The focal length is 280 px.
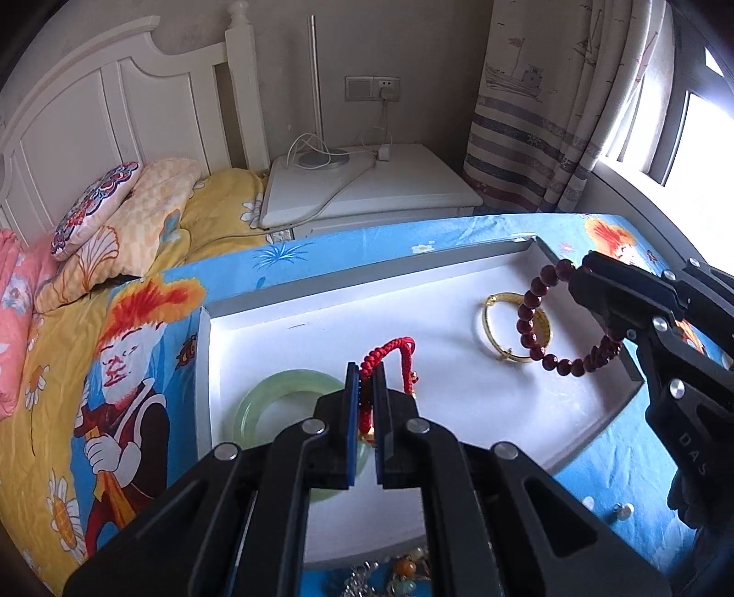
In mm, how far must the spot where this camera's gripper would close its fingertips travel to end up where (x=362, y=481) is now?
62

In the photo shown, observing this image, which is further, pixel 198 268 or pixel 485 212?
pixel 485 212

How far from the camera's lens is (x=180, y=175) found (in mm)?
618

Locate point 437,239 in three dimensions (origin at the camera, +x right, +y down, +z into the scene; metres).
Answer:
(0.070, -0.062, 0.268)

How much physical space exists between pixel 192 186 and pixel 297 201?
1.179ft

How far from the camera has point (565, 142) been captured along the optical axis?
44.3 centimetres

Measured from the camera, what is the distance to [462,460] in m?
0.062

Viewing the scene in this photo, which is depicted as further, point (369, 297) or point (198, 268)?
point (198, 268)

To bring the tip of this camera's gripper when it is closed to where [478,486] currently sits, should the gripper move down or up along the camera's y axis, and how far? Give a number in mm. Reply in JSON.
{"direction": "down", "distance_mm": 17}

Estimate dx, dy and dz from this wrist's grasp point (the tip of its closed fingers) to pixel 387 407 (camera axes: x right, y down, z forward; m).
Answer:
(0.007, 0.000, -0.042)

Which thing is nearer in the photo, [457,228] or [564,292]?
[564,292]

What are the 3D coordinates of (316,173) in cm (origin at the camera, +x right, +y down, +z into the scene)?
(-13.0, -34.0, 68.6)

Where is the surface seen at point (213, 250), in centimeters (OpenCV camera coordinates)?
(-31.4, -10.7, 51.6)

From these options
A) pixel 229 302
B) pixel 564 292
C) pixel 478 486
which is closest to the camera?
pixel 478 486

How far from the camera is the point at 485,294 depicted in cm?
21.7

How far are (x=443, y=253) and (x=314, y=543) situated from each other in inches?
8.38

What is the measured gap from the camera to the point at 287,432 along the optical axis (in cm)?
7.5

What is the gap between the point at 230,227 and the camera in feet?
1.843

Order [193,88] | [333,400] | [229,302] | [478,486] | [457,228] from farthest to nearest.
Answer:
[193,88], [457,228], [229,302], [333,400], [478,486]

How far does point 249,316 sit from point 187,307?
0.252 feet

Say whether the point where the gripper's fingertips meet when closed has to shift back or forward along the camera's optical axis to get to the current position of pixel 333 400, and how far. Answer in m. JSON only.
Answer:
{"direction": "back", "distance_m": 0.034}

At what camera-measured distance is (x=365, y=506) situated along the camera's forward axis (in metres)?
0.122

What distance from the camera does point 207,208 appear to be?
604mm

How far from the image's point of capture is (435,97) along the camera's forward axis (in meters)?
0.742

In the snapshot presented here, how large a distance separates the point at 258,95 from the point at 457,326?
0.819 metres

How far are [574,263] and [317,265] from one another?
275mm

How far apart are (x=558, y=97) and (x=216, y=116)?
933 mm
